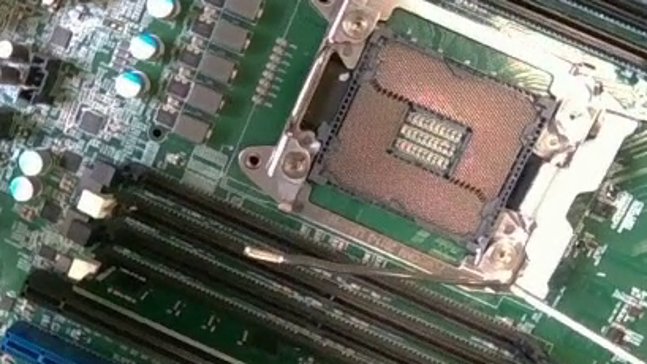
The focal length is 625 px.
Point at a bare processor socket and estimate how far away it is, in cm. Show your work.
Location: (426, 136)
Edges: (341, 103), (517, 175)
Apparent size = √((517 - 341)² + (175 - 103)²) = 190 px
Physical size ≈ 5.8 cm
Depth = focal length × physical size / apparent size = 625 × 5.8 / 190 = 19.1 cm
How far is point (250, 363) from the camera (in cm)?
17.8
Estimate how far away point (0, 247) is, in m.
0.215
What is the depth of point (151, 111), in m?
0.203
